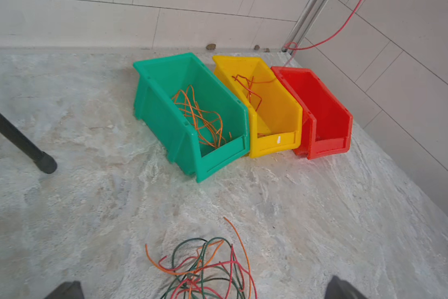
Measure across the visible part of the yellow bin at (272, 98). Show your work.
Physical size ~ 18.2 cm
Edge pixels: (244, 57), (283, 150)
Size in pixels = sqrt((283 - 244)**2 + (150 - 57)**2) = 101 px
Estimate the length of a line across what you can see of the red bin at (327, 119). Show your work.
Physical size ~ 18.6 cm
Edge pixels: (305, 68), (329, 154)
Size in pixels = sqrt((329 - 305)**2 + (154 - 68)**2) = 89 px
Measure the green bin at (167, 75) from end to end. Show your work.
Physical size ~ 18.5 cm
Edge pixels: (151, 59), (229, 162)
Size in pixels = sqrt((229 - 151)**2 + (162 - 59)**2) = 129 px
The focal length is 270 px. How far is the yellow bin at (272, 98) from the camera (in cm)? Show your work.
Depth = focal length * physical size / size in pixels = 270 * 18.2 / 101 = 48.7 cm
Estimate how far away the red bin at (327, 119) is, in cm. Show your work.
Depth = focal length * physical size / size in pixels = 270 * 18.6 / 89 = 56.4 cm
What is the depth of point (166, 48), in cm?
62.2
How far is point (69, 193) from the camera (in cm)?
32.1
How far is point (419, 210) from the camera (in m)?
0.543
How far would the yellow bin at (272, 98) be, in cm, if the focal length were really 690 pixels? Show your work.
Depth = focal length * physical size / size in pixels = 690 * 18.2 / 101 = 124.3 cm
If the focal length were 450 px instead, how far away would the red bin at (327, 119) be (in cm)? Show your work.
Depth = focal length * physical size / size in pixels = 450 * 18.6 / 89 = 94.0 cm
